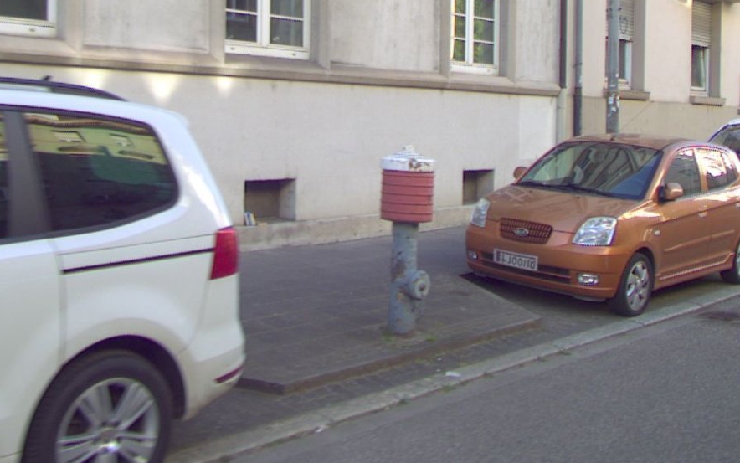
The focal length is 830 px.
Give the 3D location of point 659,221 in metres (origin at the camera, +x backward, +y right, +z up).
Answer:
(-7.71, 2.51, 0.11)

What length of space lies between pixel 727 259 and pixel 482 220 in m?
2.60

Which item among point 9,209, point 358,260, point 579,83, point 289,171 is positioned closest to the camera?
point 9,209

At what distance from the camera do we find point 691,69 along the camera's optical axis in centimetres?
1687

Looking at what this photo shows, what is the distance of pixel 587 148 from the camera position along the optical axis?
337 inches

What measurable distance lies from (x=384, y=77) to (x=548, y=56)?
3.89 m

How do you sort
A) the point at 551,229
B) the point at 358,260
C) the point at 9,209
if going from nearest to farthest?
1. the point at 9,209
2. the point at 551,229
3. the point at 358,260

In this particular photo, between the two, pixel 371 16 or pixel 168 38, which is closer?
pixel 168 38

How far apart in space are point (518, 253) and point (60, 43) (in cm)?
445

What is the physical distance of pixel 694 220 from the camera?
823cm

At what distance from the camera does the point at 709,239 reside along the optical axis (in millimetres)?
8469

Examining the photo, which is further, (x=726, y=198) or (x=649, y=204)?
(x=726, y=198)

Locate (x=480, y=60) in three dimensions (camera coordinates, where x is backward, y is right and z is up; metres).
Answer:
(-11.98, 1.56, 2.36)

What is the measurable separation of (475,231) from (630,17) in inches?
352

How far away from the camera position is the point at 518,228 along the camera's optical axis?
7.67m

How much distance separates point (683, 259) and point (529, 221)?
157 centimetres

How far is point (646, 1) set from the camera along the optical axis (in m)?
15.7

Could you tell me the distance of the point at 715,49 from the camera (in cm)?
1813

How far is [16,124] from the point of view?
306 cm

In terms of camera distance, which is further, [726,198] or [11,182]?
[726,198]

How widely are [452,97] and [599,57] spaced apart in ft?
13.3

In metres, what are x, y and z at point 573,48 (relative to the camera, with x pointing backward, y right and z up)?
(-13.55, 3.23, 2.82)

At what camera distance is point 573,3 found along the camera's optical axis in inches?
531
